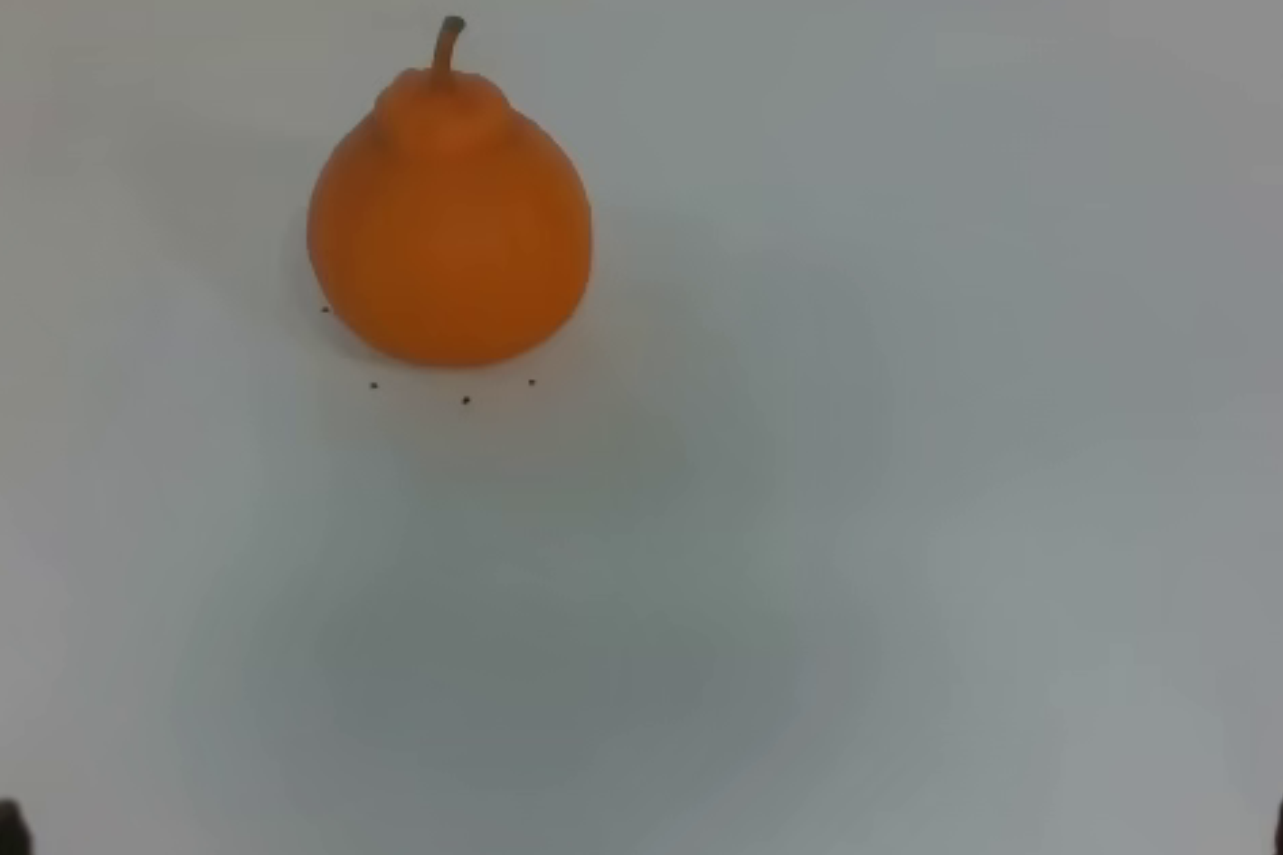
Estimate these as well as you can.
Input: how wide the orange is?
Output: ~3.2 inches.
